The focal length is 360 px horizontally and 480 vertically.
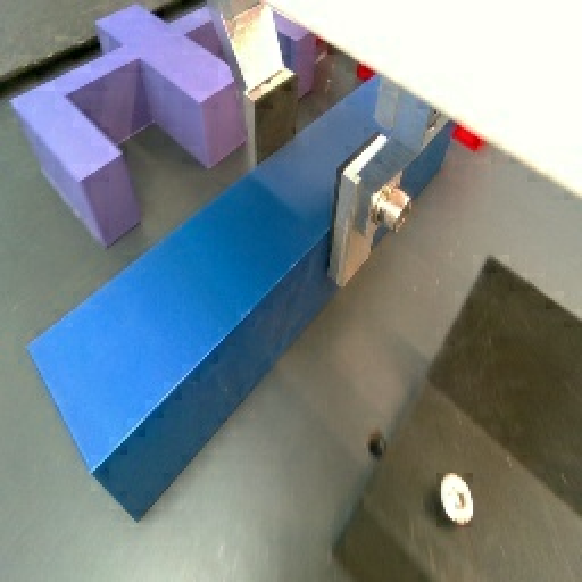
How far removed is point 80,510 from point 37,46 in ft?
0.767

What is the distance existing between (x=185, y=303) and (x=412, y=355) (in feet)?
0.298

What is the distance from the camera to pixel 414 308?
0.157 meters

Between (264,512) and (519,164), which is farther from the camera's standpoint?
(519,164)

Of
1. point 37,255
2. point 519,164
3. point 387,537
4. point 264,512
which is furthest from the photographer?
point 519,164

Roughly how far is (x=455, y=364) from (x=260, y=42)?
0.117 m

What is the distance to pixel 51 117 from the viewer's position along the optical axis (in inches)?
6.49

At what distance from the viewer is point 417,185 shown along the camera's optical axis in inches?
7.25

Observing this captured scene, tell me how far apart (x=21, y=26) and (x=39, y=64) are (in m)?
0.018

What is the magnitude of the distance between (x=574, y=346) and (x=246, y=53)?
135 millimetres

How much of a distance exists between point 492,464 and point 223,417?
0.092 metres

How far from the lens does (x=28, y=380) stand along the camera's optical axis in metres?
0.134

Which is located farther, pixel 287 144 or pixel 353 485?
pixel 287 144

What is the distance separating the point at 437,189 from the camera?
19.6cm

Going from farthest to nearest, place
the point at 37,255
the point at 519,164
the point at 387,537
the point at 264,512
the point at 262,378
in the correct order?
the point at 519,164
the point at 37,255
the point at 262,378
the point at 264,512
the point at 387,537

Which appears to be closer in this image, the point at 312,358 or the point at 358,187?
the point at 358,187

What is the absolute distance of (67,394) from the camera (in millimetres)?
102

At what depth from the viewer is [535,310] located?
11.5 centimetres

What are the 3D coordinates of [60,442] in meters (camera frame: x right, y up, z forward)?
(-0.079, -0.039, 0.124)

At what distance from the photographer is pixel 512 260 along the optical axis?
172 mm

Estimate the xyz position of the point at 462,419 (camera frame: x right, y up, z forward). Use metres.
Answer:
(0.064, -0.034, 0.126)

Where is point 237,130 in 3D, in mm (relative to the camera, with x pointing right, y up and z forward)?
(-26, 70, 202)

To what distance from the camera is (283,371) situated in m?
0.140
